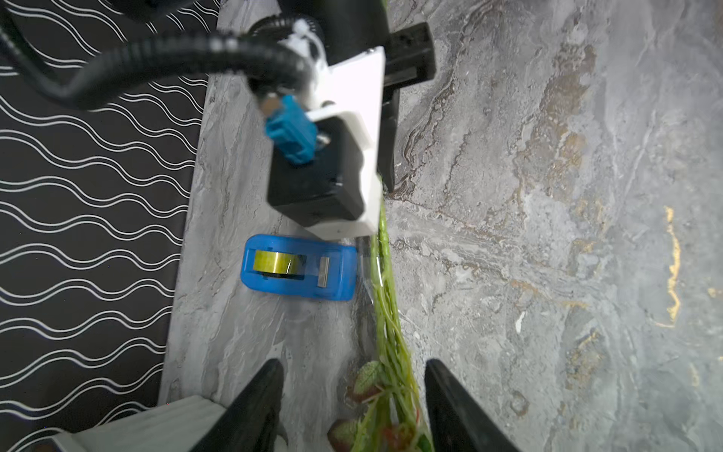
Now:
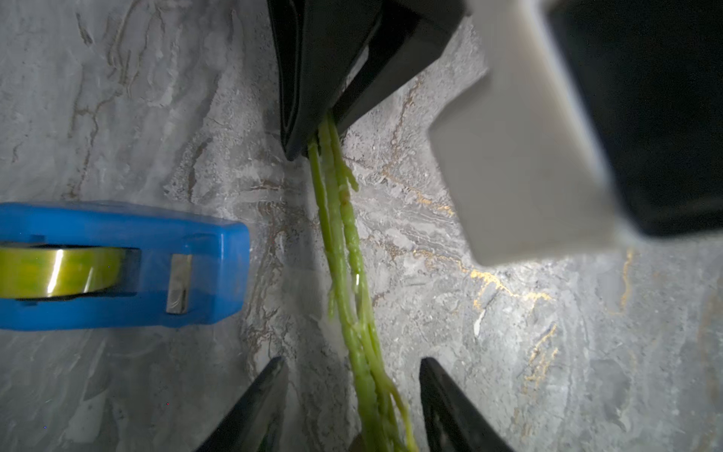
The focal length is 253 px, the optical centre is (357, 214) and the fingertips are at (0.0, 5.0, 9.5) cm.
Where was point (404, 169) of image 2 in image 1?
[453, 208]
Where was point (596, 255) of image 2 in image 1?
[635, 270]
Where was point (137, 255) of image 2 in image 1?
[304, 259]
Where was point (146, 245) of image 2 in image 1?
[308, 253]
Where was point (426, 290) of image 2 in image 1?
[473, 294]
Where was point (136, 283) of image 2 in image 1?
[305, 272]
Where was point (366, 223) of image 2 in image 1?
[428, 245]
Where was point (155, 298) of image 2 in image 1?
[312, 280]
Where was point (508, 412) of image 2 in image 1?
[554, 404]
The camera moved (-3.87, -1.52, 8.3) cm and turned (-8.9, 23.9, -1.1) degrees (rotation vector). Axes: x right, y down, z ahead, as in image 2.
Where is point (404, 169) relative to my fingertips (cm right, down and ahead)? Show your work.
Match in image 1: (453, 208)
Lens distortion: small
Corrected for the turn = (453, 208) rotated by (8.9, -23.9, 1.1) degrees = (344, 170)
Disparity in x = 344 − 404 = -60 px
Pixels from centre = 344 − 357 = -13 px
Depth = (focal length × move right − pixels from centre × move ahead) ÷ disparity = (253 × (-3.87) − (-13) × 8.3) ÷ (-60) = (-979.11 − (-107.9)) ÷ (-60) = -871.21 ÷ (-60) = 14.5 cm
Right of the camera ≈ 2.7 cm
Down from the camera ≈ -2.4 cm
Offset = (right, down, depth) − fingertips = (2.7, -2.4, 14.5) − (0.0, 5.0, 9.5) = (2.7, -7.4, 5.0) cm
Is that point where the fingertips would close? no
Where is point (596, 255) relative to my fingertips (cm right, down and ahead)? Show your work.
Match in image 1: (635, 270)
Lens distortion: small
Corrected for the turn = (635, 270) rotated by (8.9, -23.9, 1.1) degrees = (465, 223)
Disparity in x = 465 − 596 = -131 px
Pixels from centre = 465 − 357 = 108 px
Depth = (focal length × move right − pixels from centre × move ahead) ÷ disparity = (253 × (-3.87) − 108 × 8.3) ÷ (-131) = (-979.11 − 896.4) ÷ (-131) = -1875.51 ÷ (-131) = 14.3 cm
Right of the camera ≈ 13.6 cm
Down from the camera ≈ 2.2 cm
Offset = (right, down, depth) − fingertips = (13.6, 2.2, 14.3) − (0.0, 5.0, 9.5) = (13.6, -2.8, 4.8) cm
Is that point where the fingertips would close? no
